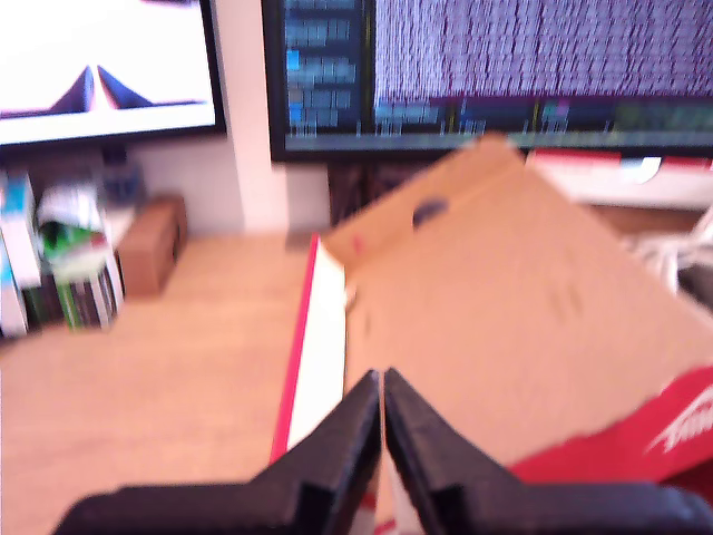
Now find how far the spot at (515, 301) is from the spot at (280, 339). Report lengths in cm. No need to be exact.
20 centimeters
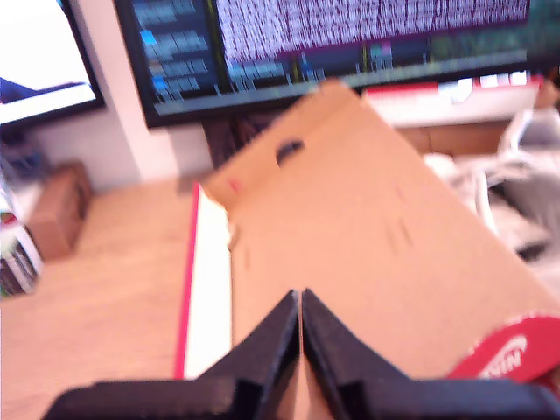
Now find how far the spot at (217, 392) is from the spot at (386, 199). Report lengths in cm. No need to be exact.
24 centimeters
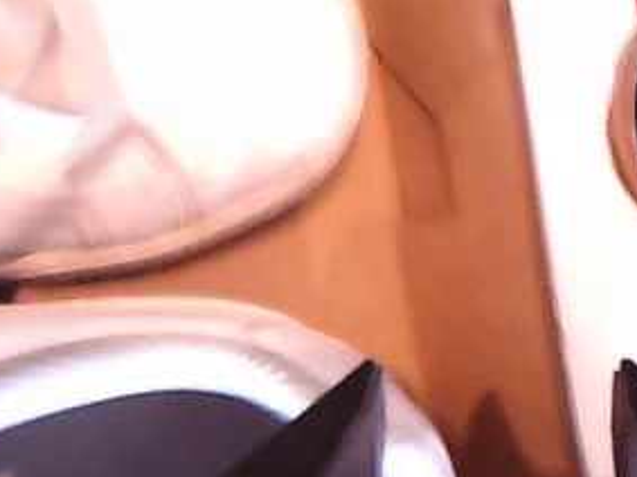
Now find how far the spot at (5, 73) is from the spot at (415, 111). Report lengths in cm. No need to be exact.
11 centimeters
